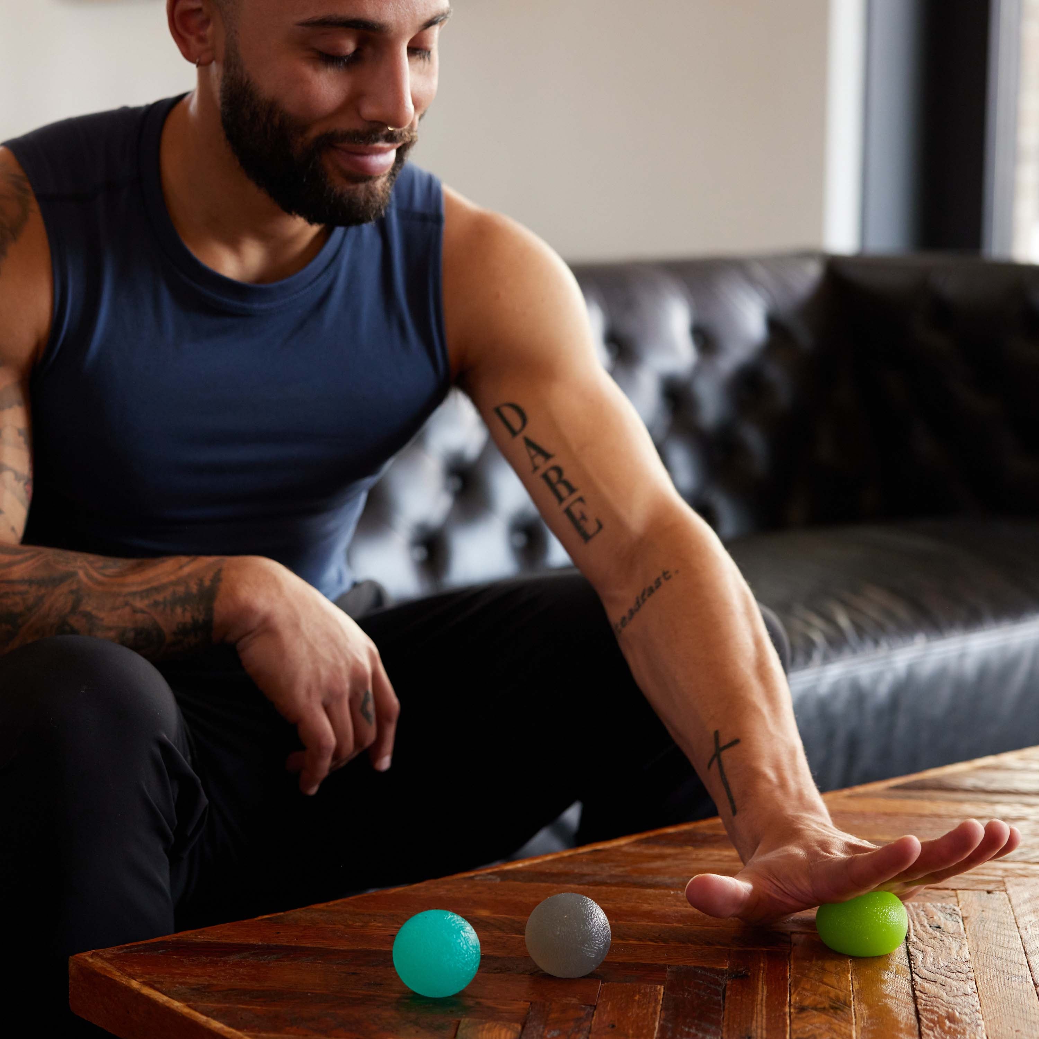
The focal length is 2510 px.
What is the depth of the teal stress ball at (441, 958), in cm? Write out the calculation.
Edge pixels: (392, 953), (480, 953)
Physical size ≈ 5.0 cm
Apparent size = 480 - 392 = 88 px
Distance = focal length · physical size / apparent size = 2510 · 5.0 / 88 = 142.6 cm
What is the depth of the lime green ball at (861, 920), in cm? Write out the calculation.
Edge pixels: (816, 923), (908, 923)
Physical size ≈ 5.4 cm
Apparent size = 908 - 816 = 92 px
Distance = focal length · physical size / apparent size = 2510 · 5.4 / 92 = 147.3 cm
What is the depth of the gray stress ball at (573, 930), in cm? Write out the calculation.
Edge pixels: (525, 935), (611, 935)
Physical size ≈ 5.0 cm
Apparent size = 611 - 525 = 86 px
Distance = focal length · physical size / apparent size = 2510 · 5.0 / 86 = 145.9 cm
